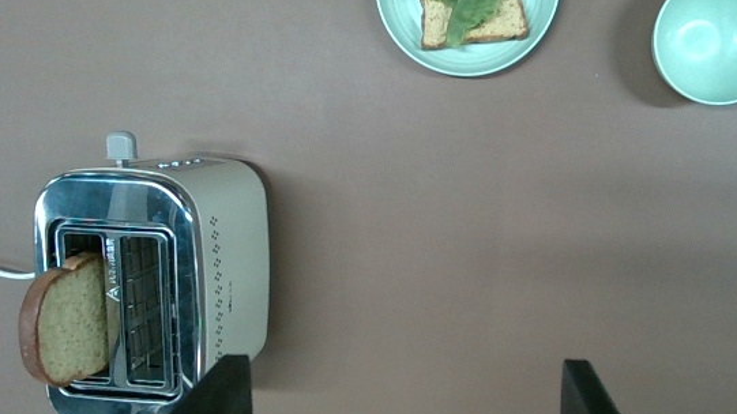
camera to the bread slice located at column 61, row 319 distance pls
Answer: 43.5 cm
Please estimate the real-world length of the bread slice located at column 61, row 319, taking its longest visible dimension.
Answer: 10.0 cm
